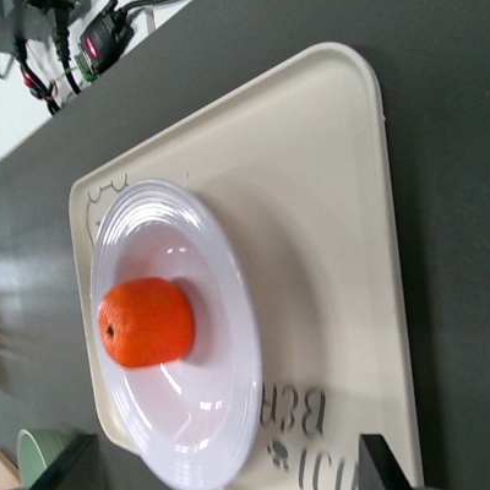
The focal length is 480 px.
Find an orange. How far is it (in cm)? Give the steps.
Pixel: (145, 315)
Edge pixels: (99, 330), (191, 314)
Apparent size = sqrt((191 - 99)^2 + (330 - 314)^2) = 93 px
Real size ≈ 6.7 cm
Distance = focal length * real size / apparent size = 480 * 6.7 / 93 = 34.6 cm
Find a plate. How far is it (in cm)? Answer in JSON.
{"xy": [189, 409], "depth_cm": 37.0}
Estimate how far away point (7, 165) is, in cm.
69.8
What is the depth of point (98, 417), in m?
0.496
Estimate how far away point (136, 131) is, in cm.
40.1
